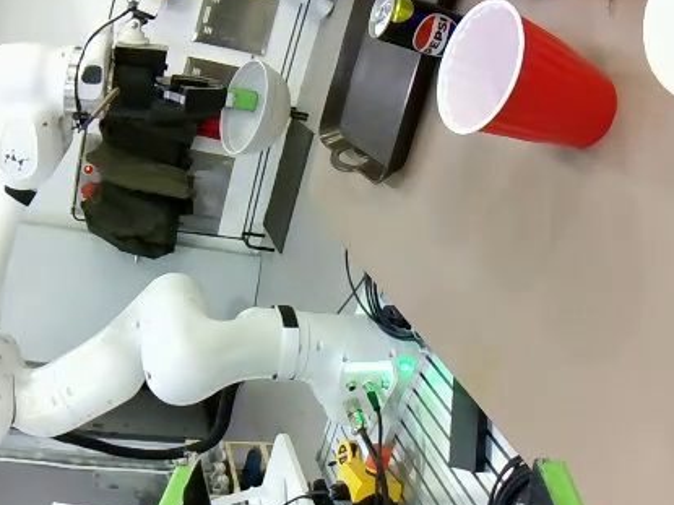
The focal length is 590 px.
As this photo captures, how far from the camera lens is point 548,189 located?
456mm

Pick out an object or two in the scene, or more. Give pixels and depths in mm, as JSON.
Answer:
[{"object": "Pepsi can", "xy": [414, 21], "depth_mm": 515}]

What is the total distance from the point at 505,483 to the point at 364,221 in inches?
14.74

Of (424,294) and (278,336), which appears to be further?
(278,336)

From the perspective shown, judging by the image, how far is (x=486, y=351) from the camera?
19.70 inches

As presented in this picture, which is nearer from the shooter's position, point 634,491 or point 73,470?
point 634,491

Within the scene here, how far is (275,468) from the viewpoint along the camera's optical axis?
1.200 meters

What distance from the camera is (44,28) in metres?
3.382

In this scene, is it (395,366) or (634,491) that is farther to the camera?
(395,366)

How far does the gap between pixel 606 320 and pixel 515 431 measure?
12.5 cm

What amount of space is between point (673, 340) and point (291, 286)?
11.606 feet

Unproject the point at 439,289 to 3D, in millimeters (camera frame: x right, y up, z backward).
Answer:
(103, -37, -585)

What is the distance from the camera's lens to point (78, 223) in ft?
12.226

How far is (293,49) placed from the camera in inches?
150.43

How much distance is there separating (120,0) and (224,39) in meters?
0.751

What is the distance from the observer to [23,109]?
61.2 centimetres

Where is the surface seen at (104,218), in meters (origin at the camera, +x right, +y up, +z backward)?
(-1.339, 0.214, -3.229)

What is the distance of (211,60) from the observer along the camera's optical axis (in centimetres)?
371.2
